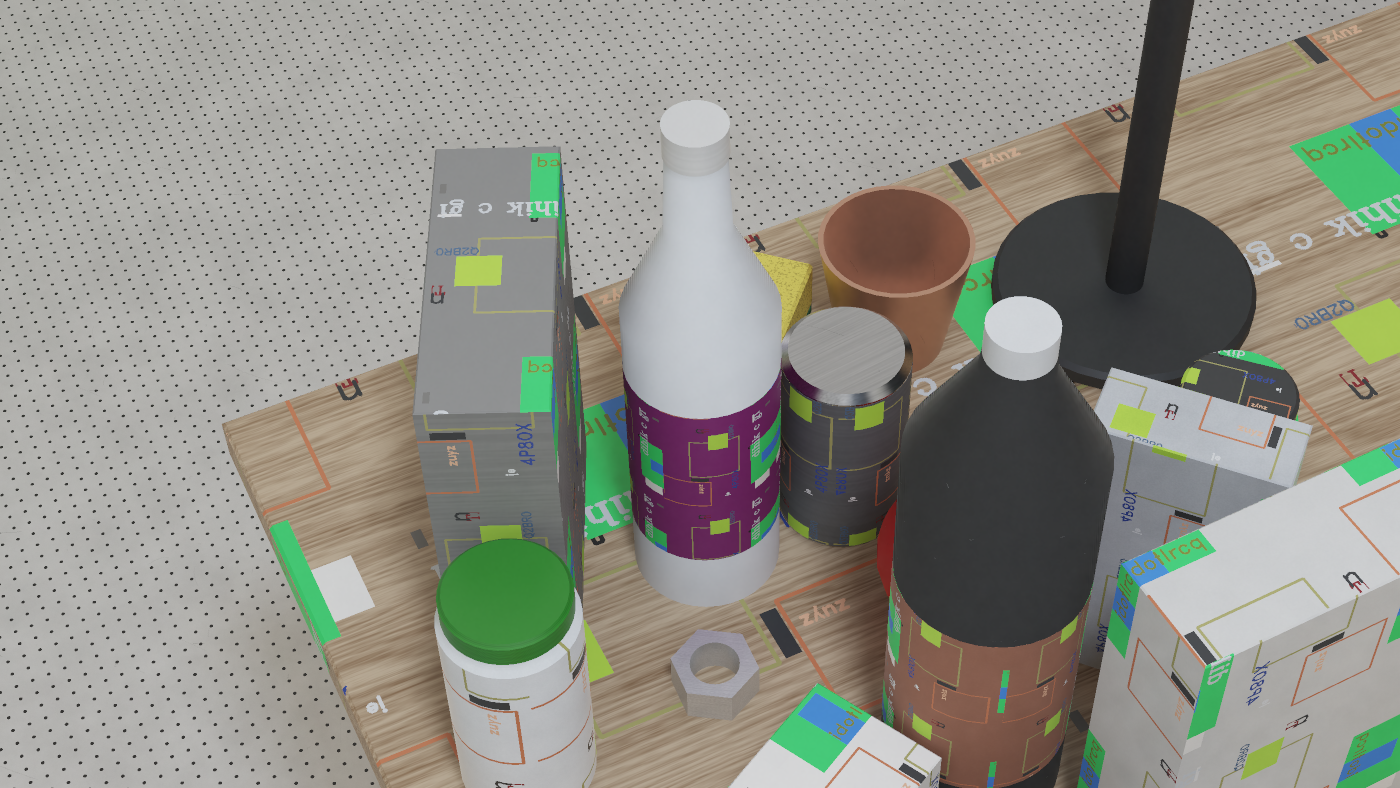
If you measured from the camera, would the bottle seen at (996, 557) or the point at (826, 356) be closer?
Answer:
bottle seen at (996, 557)
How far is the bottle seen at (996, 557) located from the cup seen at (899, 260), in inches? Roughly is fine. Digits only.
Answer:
16
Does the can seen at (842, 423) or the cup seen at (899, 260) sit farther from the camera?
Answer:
cup
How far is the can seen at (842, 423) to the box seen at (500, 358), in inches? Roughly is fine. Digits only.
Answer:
8
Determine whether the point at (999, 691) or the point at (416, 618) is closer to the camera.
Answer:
point at (999, 691)
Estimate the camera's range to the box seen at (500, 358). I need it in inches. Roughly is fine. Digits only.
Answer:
40
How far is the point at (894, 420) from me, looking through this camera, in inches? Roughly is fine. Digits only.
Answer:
46
